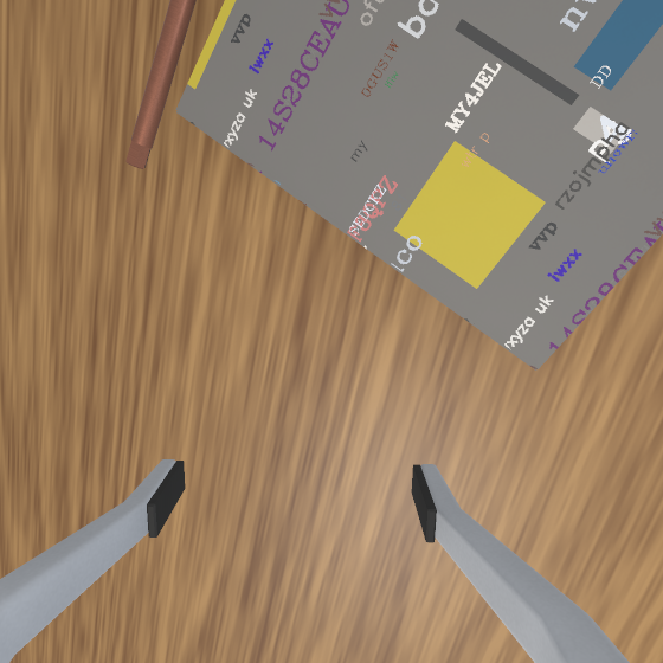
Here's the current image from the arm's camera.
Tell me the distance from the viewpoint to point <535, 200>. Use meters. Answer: 0.167 meters
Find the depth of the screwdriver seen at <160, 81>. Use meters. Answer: 0.202 meters
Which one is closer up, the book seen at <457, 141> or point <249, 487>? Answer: the book seen at <457, 141>
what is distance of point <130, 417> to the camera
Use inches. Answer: 10.6 inches
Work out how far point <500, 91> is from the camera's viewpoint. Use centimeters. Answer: 16.2 centimeters
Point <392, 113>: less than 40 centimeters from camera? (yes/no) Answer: yes
